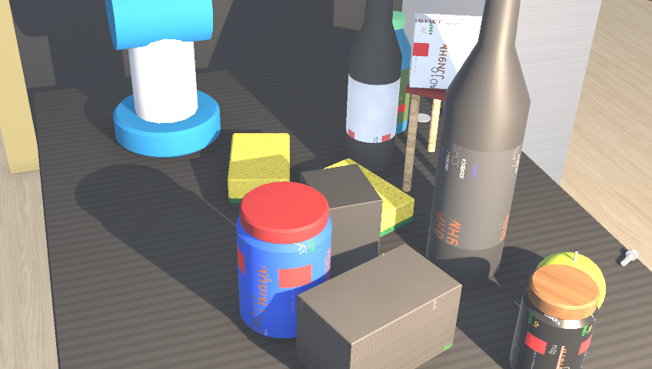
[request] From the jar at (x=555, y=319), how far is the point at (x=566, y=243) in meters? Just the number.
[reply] 0.24
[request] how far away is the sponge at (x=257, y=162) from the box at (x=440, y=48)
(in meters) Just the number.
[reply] 0.24
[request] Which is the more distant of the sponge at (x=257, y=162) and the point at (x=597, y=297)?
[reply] sponge at (x=257, y=162)
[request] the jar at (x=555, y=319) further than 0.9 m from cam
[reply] No.
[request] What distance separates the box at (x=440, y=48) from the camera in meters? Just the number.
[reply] 0.81
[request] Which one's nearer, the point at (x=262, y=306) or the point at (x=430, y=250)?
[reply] point at (x=262, y=306)
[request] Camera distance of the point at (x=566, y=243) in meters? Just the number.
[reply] 0.85
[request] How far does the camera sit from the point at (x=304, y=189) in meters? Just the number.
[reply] 0.70
